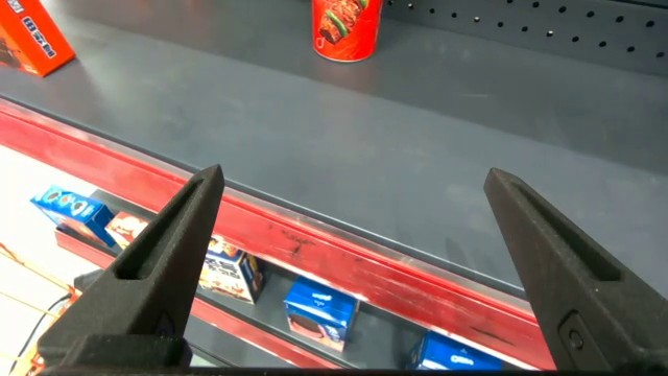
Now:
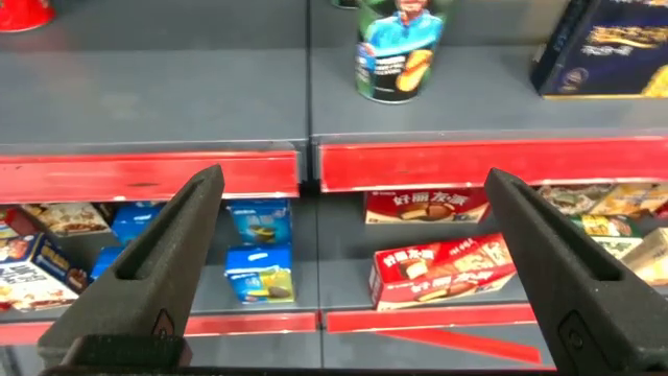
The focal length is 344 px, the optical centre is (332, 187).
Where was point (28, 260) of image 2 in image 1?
[237, 262]
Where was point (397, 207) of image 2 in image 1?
hidden
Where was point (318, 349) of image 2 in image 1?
out of view
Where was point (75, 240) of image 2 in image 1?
hidden
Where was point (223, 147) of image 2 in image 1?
hidden
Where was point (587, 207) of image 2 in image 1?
out of view
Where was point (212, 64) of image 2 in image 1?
[544, 168]
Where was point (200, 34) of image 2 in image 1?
[521, 120]
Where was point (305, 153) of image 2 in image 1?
out of view
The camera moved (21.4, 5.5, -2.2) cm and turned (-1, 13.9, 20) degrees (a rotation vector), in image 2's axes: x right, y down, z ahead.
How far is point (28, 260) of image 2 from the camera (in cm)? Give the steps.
Same point in image 1: (237, 262)
Lens distortion: small
With the camera's turn undone = (237, 262) rotated by (1, -13.9, -20) degrees = (176, 308)
Parallax in x = 176 - 28 = 148 px
Pixels from centre = 176 - 332 = -156 px
Depth = (focal length × move right - pixels from centre × move ahead) / parallax = (344 × 21.4 - (-156) × (-2.2)) / 148 = (7361.6 - 343.2) / 148 = 7018.4 / 148 = 47.4 cm
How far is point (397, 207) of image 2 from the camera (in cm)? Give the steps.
Same point in image 1: hidden, so can't triangulate
Depth ≈ 65.4 cm
